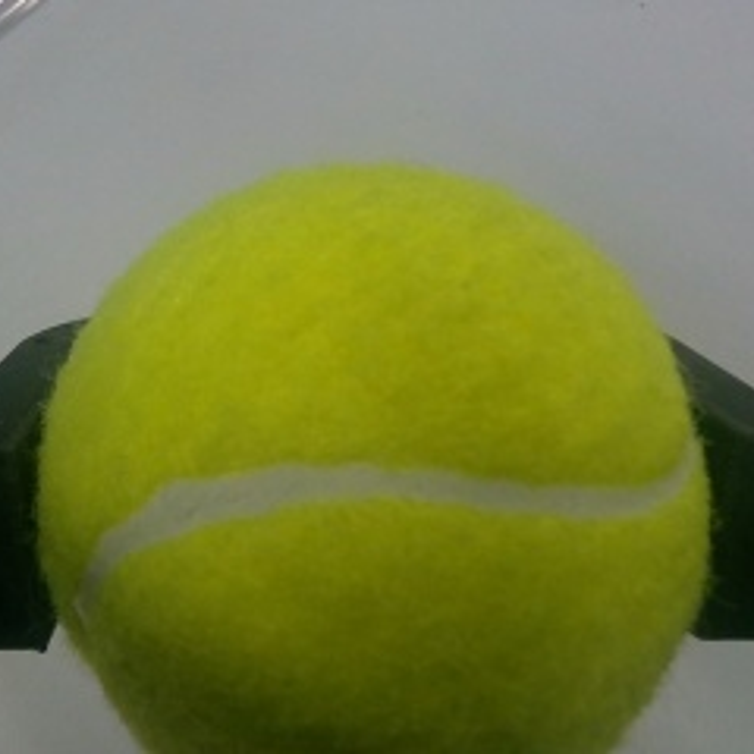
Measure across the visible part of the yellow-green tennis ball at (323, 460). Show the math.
Physical size ~ 6.7 cm
Opposite edges: (42, 460), (702, 460)
Apparent size = 702 - 42 = 660 px
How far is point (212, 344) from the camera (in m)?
0.061
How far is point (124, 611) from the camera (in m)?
0.060
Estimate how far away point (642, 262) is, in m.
0.200
